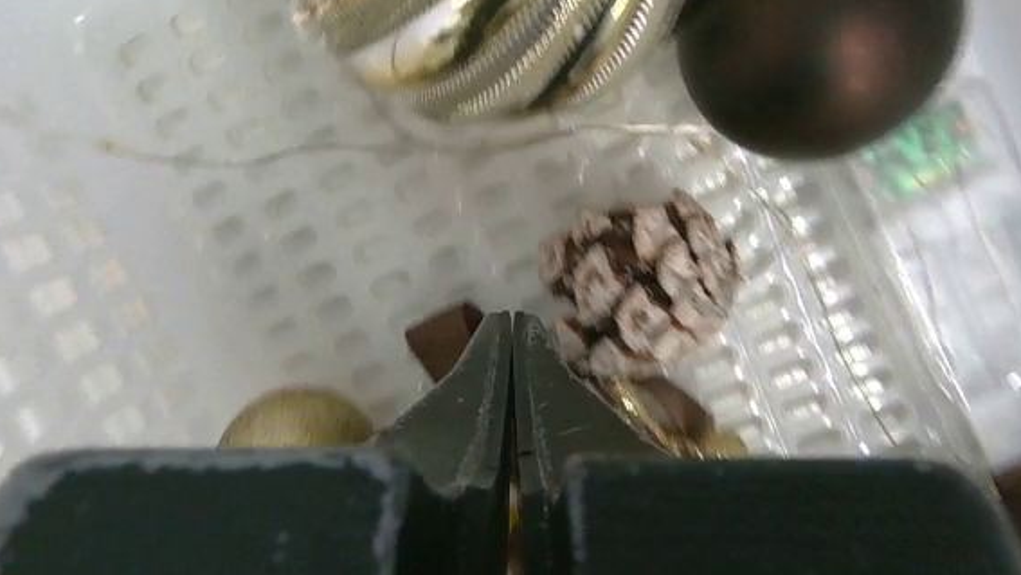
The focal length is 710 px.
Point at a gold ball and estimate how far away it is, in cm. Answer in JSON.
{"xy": [287, 417], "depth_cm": 15.0}
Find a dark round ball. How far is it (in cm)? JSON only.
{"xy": [820, 33], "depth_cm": 11.0}
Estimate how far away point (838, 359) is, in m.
0.165
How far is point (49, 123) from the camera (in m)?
0.173
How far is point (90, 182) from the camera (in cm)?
17.5
